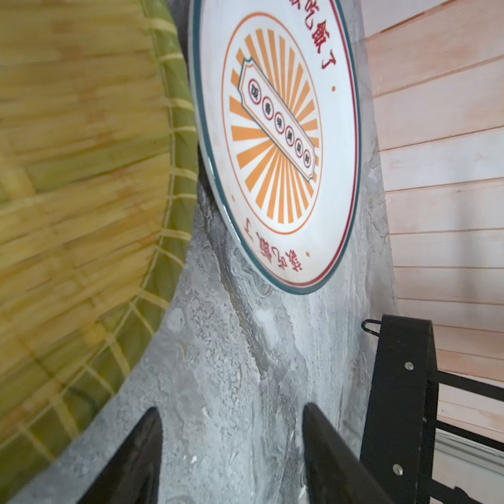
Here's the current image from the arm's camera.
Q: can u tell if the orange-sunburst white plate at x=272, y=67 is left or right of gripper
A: right
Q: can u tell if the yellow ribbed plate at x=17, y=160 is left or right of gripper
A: left
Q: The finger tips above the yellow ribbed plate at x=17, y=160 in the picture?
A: no
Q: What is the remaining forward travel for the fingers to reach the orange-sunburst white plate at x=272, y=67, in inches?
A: approximately 5.7 in
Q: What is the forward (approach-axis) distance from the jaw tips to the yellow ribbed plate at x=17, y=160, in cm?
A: approximately 1.9 cm
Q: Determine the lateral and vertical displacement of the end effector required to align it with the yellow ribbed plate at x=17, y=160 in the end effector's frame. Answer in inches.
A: 2.2 in left and 3.0 in up
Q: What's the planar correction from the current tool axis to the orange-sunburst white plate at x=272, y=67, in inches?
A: 1.1 in right and 4.3 in up
